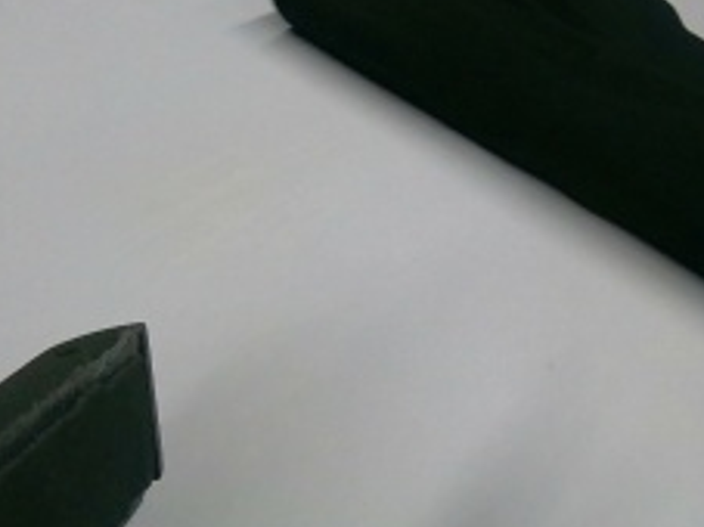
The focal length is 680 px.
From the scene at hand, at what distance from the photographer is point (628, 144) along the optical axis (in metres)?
0.28

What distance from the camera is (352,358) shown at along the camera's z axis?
0.21m

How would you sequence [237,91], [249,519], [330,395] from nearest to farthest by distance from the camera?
[249,519]
[330,395]
[237,91]

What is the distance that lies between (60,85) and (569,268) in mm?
218

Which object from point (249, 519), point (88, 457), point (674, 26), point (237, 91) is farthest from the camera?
point (674, 26)

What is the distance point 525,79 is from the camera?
301 mm

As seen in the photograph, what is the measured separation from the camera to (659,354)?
21.3 cm

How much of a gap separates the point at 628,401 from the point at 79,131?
22.4cm

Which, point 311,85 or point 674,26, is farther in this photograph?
point 674,26

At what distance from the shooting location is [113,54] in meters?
0.31

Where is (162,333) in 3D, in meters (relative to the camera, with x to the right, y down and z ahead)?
(-0.057, 0.022, 0.212)

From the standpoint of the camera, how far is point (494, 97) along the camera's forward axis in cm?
29.3

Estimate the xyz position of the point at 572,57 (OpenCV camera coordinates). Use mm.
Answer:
(105, -98, 316)

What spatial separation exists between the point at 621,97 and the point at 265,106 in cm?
15.7

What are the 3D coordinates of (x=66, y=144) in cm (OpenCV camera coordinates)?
(-10.6, -4.4, 26.9)

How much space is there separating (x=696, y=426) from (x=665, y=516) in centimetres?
3.5

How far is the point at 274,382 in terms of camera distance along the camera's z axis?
0.20m

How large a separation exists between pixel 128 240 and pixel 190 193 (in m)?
0.03

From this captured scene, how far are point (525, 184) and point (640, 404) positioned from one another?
103 mm

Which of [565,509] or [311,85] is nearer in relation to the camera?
[565,509]

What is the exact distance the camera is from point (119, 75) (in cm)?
30.1

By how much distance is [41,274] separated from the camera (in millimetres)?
225
